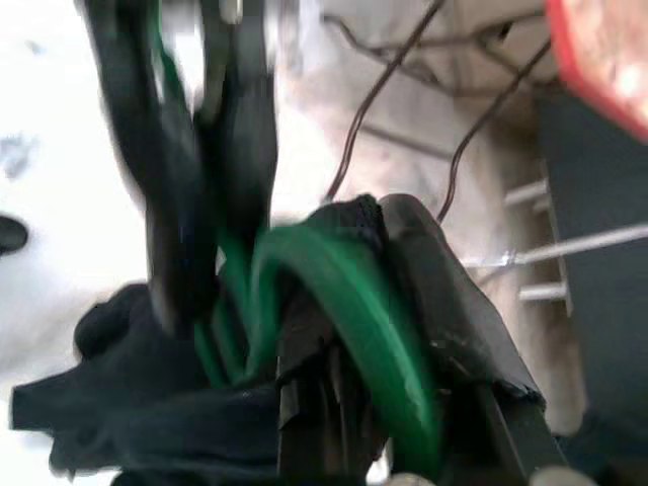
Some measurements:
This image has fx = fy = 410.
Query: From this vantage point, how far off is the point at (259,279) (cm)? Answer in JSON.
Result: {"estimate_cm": 7.7}
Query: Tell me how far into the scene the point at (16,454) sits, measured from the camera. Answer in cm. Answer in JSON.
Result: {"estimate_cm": 64.4}
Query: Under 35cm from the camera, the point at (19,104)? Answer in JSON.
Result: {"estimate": false}
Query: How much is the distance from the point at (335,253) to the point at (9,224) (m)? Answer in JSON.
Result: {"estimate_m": 0.795}
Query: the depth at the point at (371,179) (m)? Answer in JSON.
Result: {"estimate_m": 1.149}
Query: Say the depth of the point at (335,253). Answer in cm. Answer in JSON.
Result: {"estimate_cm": 6.0}
